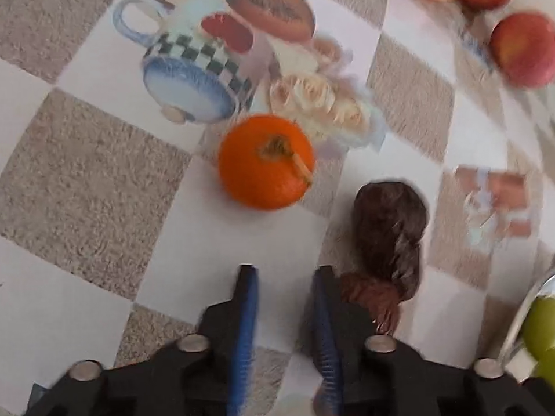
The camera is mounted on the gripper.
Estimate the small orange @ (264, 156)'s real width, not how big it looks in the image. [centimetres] around 3.5cm
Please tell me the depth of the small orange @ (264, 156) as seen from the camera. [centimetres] around 12.1cm
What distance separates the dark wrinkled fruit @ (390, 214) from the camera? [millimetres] around 137mm
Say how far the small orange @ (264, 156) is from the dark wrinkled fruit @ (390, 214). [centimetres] around 5.6cm
